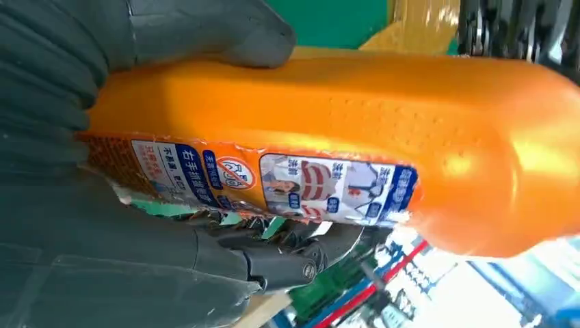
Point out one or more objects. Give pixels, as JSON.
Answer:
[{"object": "bottle", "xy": [343, 116]}]

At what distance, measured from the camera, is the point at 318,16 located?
366 mm
